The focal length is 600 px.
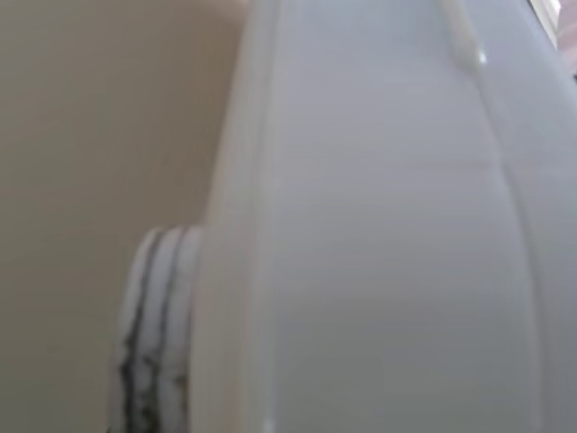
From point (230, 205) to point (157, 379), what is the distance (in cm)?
2.2

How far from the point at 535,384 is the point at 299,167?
0.036 meters

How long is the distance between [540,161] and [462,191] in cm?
1.2

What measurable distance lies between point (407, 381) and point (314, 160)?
2.8 centimetres

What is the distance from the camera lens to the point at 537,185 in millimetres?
71

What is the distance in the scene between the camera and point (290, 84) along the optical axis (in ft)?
0.266

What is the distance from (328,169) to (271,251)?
0.043 feet

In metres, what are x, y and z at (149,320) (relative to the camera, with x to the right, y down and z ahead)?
(-0.015, 0.012, 0.065)

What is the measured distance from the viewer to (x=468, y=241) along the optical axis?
6.6 cm

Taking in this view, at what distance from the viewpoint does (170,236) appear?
0.233 ft

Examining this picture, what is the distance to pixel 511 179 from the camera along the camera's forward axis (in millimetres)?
71

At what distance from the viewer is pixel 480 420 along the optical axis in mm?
60

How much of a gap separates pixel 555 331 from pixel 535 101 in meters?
0.033

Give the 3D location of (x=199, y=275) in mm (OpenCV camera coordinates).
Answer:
(-10, 7, 67)

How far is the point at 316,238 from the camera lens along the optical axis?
66 mm

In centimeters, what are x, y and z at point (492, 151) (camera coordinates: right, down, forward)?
(2.5, -0.8, 7.4)

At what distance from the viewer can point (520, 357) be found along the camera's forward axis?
0.201 ft

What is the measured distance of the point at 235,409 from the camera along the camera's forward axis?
6.0 cm
